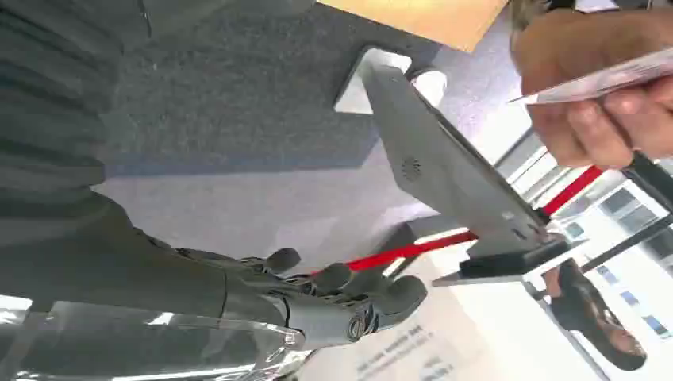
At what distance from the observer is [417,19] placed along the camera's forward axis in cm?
44.4

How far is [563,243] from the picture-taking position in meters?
1.10

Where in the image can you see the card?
(603,78)
